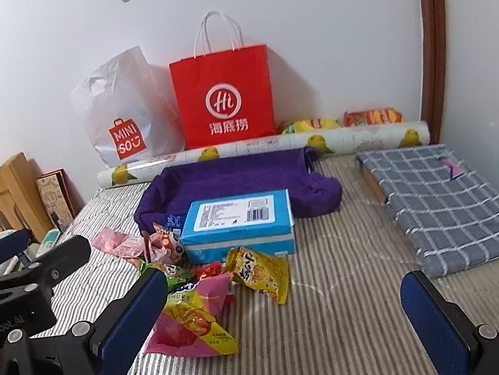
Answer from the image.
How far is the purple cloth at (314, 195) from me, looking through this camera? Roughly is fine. 44 cm.
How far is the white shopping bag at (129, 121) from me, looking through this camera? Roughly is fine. 58 cm.
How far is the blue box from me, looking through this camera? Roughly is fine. 36 cm.
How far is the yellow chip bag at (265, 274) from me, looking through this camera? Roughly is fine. 31 cm.
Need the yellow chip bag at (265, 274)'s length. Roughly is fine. 8 cm.
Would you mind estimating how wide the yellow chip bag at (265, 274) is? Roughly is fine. 5 cm.
